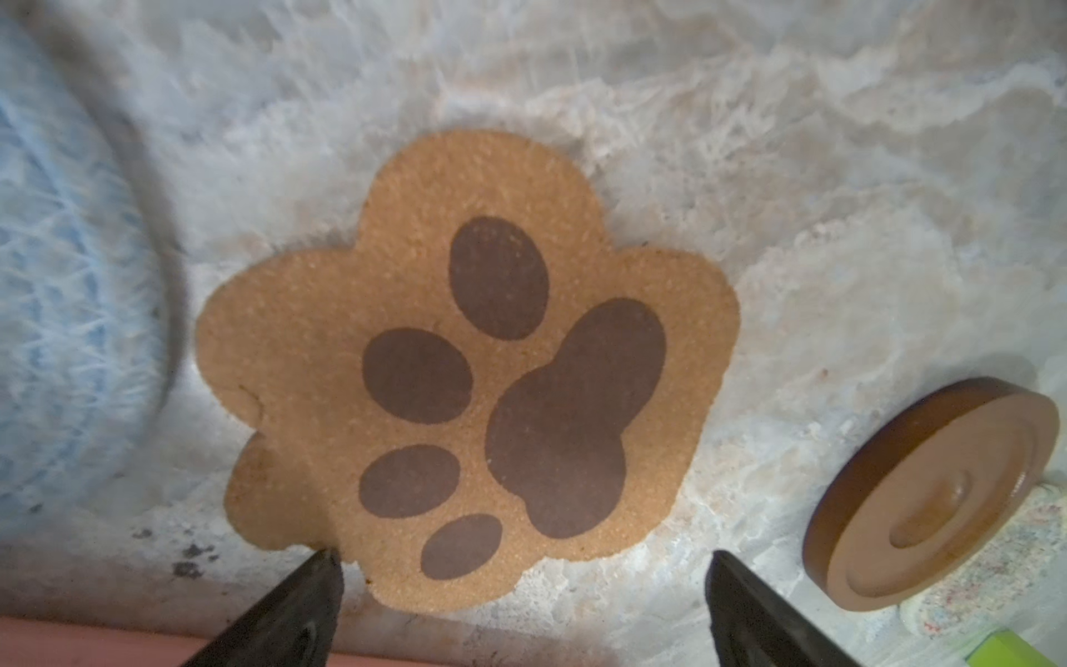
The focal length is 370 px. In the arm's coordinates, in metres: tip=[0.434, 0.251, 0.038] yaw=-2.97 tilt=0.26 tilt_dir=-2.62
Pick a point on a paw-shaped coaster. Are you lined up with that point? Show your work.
Paw-shaped coaster: at (403, 277)
Where the gripper would land: (497, 528)
Error right in the image ≈ -0.019 m
Error up in the image ≈ 0.068 m
Image right, in the arm's axes = (cos(yaw), sin(yaw)) = (cos(-2.97), sin(-2.97)) = (-0.985, -0.171)
Image up, in the arm's axes = (-sin(yaw), cos(yaw)) = (0.171, -0.985)
Move = error right · image right + error up · image up = -0.019 · (-0.985, -0.171) + 0.068 · (0.171, -0.985) = (0.030, -0.064) m
Target = tip + move = (0.434, 0.251) + (0.030, -0.064) = (0.464, 0.187) m
Distance to move = √(0.030² + (-0.064)²) = 0.071 m
Lined up (within 0.02 m)? 0.071 ≥ 0.02, so no
